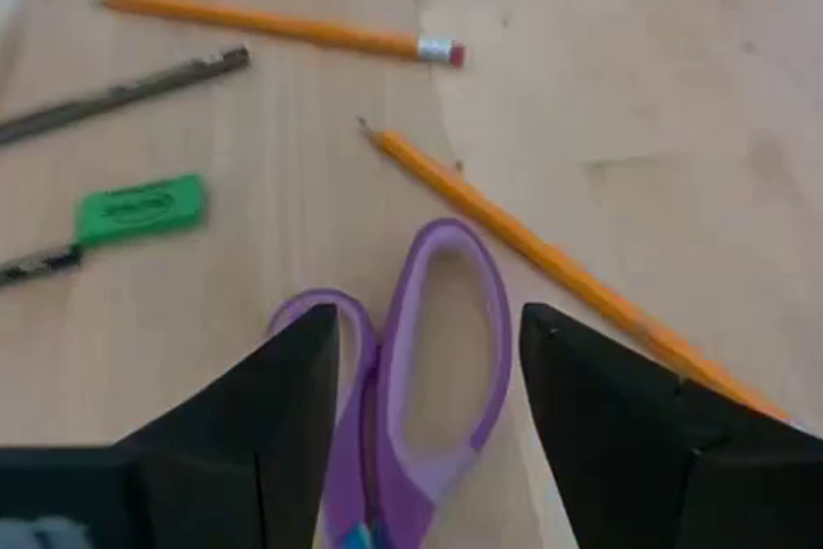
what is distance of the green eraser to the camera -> 216mm.
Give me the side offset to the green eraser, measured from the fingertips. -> Left: 97mm.
